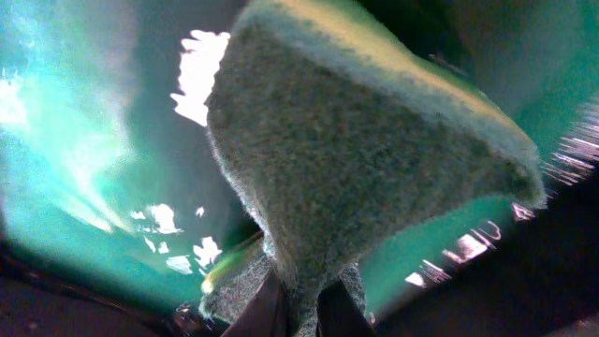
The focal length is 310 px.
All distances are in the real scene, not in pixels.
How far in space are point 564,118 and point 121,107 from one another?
13.3 centimetres

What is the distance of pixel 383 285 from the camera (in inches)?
5.42

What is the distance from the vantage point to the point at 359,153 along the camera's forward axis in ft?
0.21

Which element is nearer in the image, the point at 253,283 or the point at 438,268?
the point at 253,283

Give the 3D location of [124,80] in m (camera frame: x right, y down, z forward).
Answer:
(-0.052, -0.026, 0.088)

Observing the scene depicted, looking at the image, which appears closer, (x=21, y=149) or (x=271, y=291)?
(x=271, y=291)

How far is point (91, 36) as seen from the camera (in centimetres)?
8.1

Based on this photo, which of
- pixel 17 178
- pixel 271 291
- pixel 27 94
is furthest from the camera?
pixel 17 178

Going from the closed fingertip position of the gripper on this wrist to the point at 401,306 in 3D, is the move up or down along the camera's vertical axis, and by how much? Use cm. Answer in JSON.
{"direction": "down", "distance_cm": 3.3}

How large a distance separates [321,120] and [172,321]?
0.15m

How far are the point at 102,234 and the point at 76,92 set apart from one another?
0.220ft

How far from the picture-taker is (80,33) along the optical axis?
81mm

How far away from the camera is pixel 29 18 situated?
0.260ft

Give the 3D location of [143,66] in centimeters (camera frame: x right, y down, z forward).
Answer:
(-4.5, -2.9, 8.6)

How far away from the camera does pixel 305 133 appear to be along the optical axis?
67 mm

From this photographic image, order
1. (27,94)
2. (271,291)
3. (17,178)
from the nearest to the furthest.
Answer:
1. (271,291)
2. (27,94)
3. (17,178)

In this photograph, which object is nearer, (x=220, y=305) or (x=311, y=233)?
(x=311, y=233)

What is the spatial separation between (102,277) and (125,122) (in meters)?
0.10

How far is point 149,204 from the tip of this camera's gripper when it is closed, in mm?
66

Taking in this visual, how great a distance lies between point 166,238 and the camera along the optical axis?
0.13 meters

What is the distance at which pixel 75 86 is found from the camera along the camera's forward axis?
3.55 inches

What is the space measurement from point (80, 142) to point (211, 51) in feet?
0.20

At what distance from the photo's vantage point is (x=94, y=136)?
10.0 centimetres

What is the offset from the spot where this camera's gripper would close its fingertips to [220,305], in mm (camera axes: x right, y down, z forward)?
(-30, 19, 21)

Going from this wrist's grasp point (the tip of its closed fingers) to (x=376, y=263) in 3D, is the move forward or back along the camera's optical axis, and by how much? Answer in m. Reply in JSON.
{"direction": "forward", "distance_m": 0.034}

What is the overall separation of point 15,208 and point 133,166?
0.202 feet

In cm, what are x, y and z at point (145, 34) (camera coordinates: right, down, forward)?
(-4.2, -3.6, 8.0)
